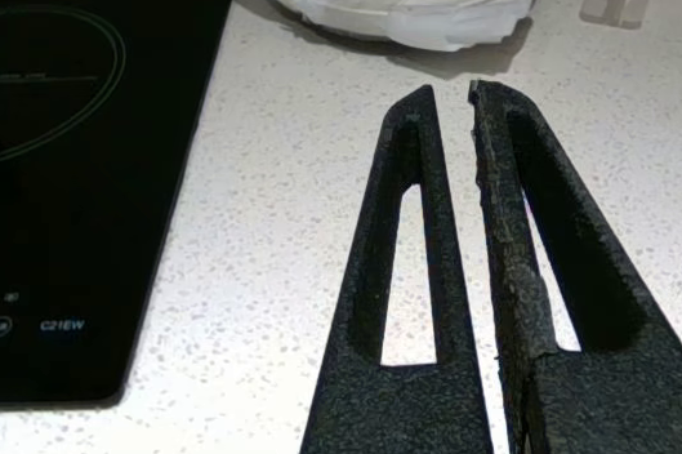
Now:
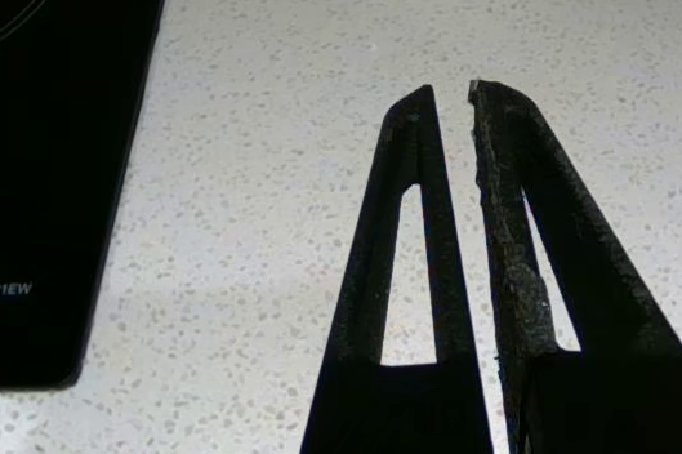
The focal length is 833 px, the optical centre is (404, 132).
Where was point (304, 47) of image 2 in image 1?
[323, 138]
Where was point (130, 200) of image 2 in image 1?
[170, 257]
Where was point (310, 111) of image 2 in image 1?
[327, 187]
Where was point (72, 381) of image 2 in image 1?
[116, 400]
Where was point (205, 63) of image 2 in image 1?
[237, 151]
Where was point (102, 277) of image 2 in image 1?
[144, 318]
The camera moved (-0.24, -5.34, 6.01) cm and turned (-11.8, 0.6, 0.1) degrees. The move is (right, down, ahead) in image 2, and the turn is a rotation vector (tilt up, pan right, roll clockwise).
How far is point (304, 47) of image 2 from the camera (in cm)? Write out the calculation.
Same point in image 1: (323, 138)
Lens distortion: small
Corrected for the turn = (323, 138) rotated by (11.8, -0.6, -0.1) degrees = (312, -36)
Disparity in y = -36 - 47 = -83 px
Pixels from centre = -36 - 132 = -168 px
Depth = (focal length · move down - pixels from centre · move ahead) / disparity = (833 · (-5.34) - (-168) · 6.01) / (-83) = (-4448.22 - (-1009.68)) / (-83) = -3438.54 / (-83) = 41.4 cm
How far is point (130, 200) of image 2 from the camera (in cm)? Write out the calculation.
Same point in image 1: (170, 257)
Lens distortion: small
Corrected for the turn = (170, 257) rotated by (11.8, -0.6, -0.1) degrees = (163, 85)
Disparity in y = 85 - 200 = -115 px
Pixels from centre = 85 - 132 = -47 px
Depth = (focal length · move down - pixels from centre · move ahead) / disparity = (833 · (-5.34) - (-47) · 6.01) / (-115) = (-4448.22 - (-282.47)) / (-115) = -4165.75 / (-115) = 36.2 cm
